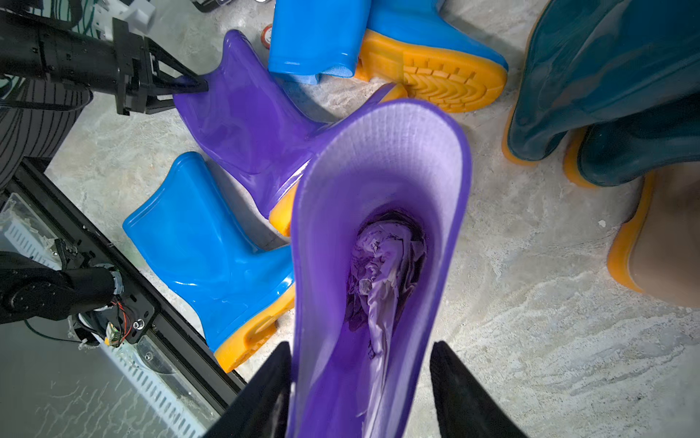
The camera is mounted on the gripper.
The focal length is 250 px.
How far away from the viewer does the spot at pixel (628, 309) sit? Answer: It's about 29.7 cm away.
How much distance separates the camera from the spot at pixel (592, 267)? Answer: Approximately 30.5 cm.
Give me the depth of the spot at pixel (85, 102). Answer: Estimated at 44.5 cm.
